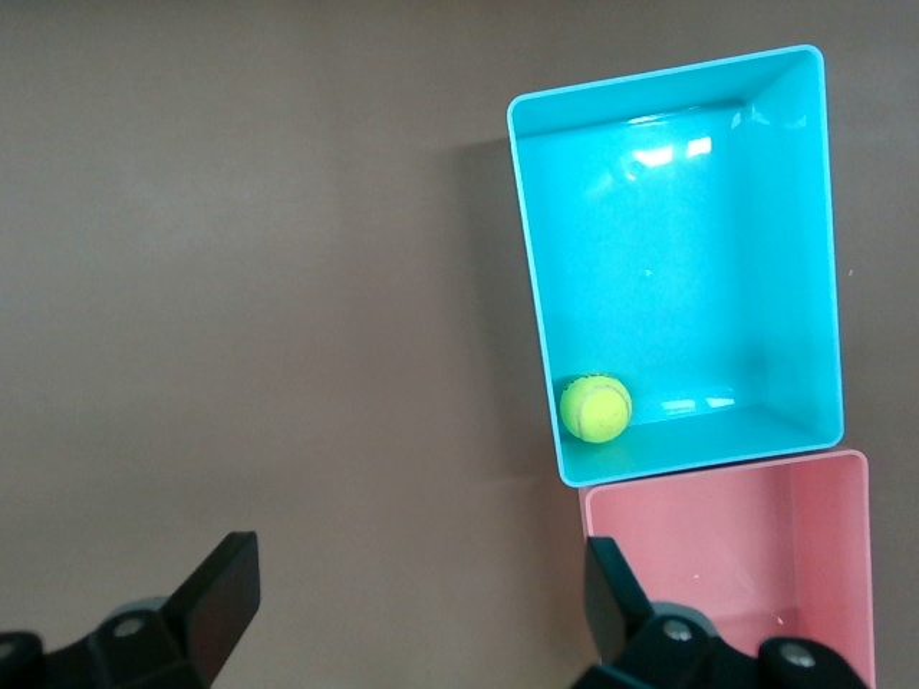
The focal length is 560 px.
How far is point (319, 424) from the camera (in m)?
0.560
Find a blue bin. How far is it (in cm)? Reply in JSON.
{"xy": [783, 259], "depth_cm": 49.7}
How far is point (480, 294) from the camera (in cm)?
54.0
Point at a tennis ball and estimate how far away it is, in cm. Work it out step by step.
Location: (596, 409)
Edges: (596, 375), (596, 444)
Size in pixels = 444 − 375 = 69 px
True size ≈ 6.4 cm
Distance = focal length × true size / size in pixels = 560 × 6.4 / 69 = 51.9 cm
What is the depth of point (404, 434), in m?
0.562
